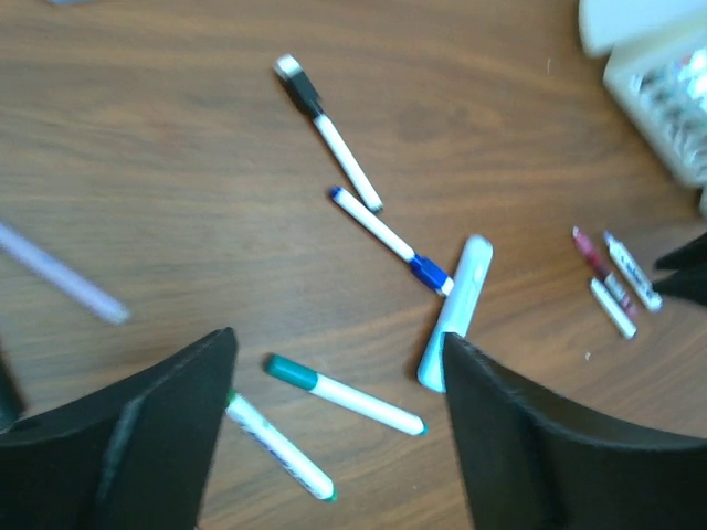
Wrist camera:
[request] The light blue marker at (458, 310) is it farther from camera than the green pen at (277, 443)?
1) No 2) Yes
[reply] 2) Yes
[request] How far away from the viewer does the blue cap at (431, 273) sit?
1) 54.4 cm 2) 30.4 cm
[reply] 2) 30.4 cm
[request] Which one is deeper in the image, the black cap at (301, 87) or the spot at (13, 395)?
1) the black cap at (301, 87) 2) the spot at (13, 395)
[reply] 1) the black cap at (301, 87)
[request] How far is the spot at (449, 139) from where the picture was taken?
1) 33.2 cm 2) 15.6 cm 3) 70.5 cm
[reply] 1) 33.2 cm
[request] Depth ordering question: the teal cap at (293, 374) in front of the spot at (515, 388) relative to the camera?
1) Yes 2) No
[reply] 2) No
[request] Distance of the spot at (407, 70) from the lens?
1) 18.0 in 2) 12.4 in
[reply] 2) 12.4 in
